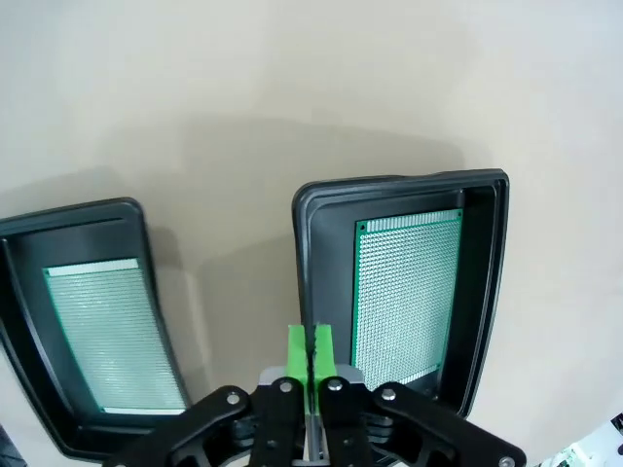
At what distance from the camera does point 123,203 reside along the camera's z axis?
5.85 inches

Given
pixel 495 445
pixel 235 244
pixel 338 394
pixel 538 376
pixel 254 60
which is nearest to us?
pixel 495 445

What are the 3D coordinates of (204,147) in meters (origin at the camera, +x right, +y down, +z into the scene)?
(-0.057, -0.049, 0.179)

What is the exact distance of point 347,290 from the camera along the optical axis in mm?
172

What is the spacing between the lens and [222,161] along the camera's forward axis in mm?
182

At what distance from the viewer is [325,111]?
0.18 metres

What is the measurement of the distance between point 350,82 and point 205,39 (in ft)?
0.27

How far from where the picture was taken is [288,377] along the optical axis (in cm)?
11.1

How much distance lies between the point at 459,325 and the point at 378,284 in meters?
0.07

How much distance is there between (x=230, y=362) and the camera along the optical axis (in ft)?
0.71

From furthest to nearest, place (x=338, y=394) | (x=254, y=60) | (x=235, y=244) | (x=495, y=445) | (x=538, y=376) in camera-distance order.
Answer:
1. (x=538, y=376)
2. (x=235, y=244)
3. (x=254, y=60)
4. (x=338, y=394)
5. (x=495, y=445)

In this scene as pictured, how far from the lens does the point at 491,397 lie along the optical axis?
266 mm

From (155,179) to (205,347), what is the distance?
0.11m

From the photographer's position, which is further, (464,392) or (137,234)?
(464,392)

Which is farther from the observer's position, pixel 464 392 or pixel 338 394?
pixel 464 392

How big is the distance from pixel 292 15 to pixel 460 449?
0.674 feet

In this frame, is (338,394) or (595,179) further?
(595,179)

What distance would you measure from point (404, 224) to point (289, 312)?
8.9 cm

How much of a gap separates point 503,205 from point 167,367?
0.23m

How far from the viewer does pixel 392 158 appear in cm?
19.6

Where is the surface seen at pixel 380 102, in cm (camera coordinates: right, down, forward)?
(3.9, -7.7, 18.6)

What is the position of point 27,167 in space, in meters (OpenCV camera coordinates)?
(-0.174, -0.043, 0.163)

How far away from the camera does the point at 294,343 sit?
0.431ft
